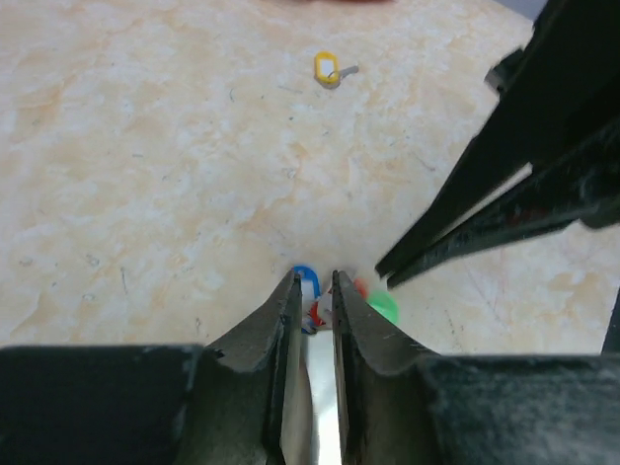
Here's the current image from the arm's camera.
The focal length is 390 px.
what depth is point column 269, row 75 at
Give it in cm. 36.9
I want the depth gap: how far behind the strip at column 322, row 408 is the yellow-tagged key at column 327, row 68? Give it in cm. 15.9
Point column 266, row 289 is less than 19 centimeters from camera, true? Nope.
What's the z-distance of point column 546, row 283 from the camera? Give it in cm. 29.8
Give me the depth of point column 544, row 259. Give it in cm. 31.0
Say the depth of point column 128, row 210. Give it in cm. 27.0
